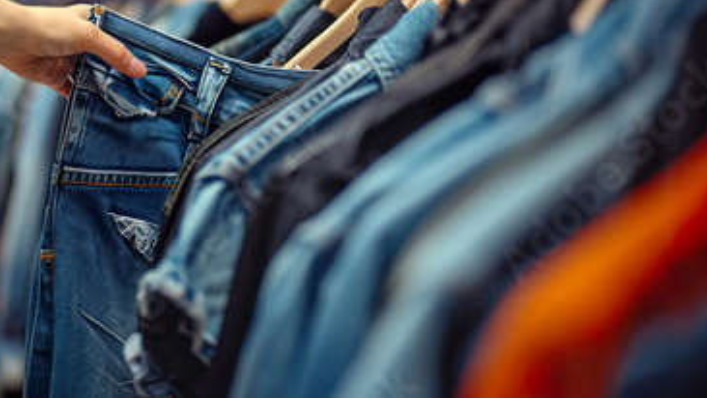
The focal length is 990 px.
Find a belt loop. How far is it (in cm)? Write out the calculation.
Position in the image: (207, 97)
Opposite edges: (194, 143), (219, 62)
Size in pixels = sqrt((219 - 194)^2 + (143 - 62)^2) = 85 px
Actual size: about 6.5 cm
Distance = focal length * actual size / size in pixels = 990 * 6.5 / 85 = 75.7 cm
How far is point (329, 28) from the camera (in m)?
0.800
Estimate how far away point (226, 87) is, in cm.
75.5
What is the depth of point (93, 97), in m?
0.747
